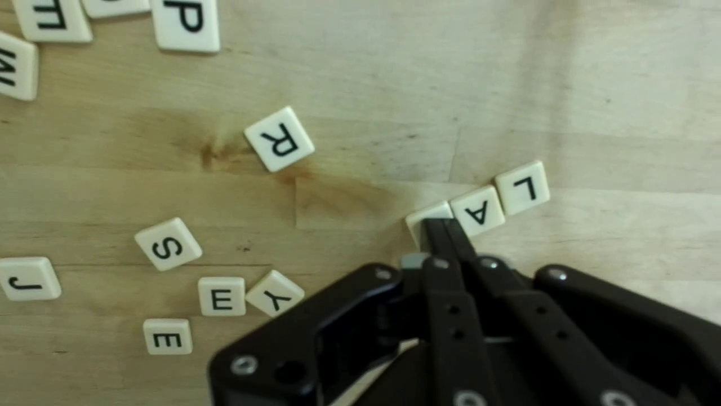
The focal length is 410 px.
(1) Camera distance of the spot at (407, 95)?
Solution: 14.8 centimeters
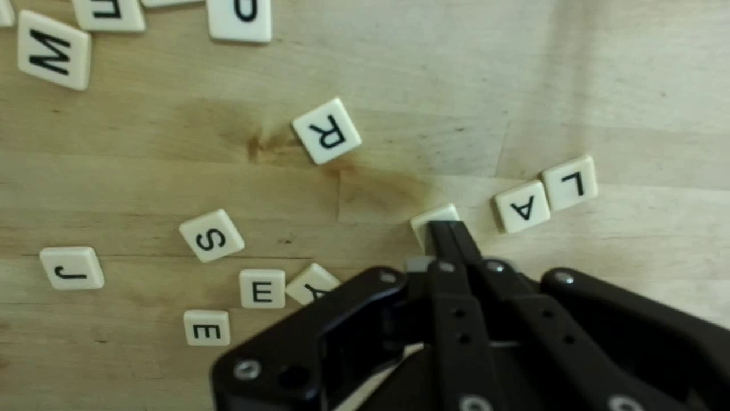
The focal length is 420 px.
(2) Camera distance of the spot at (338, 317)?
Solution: 10.2 centimeters
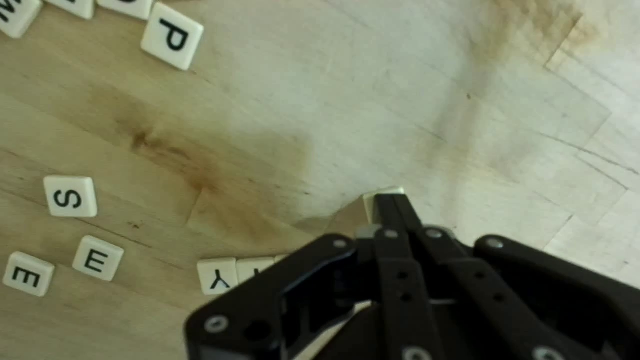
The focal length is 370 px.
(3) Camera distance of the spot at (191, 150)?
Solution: 16.1 centimeters
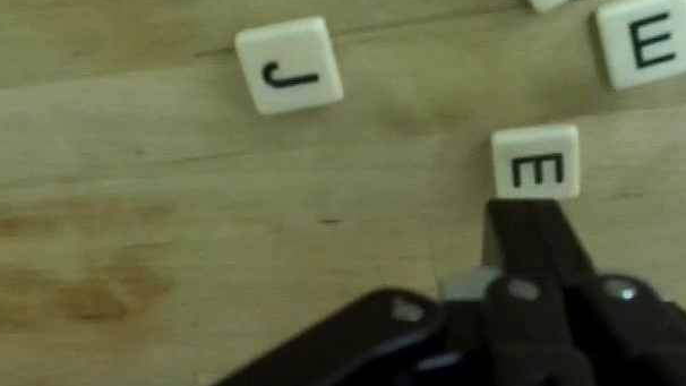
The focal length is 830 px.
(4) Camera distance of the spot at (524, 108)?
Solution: 17.9 centimeters
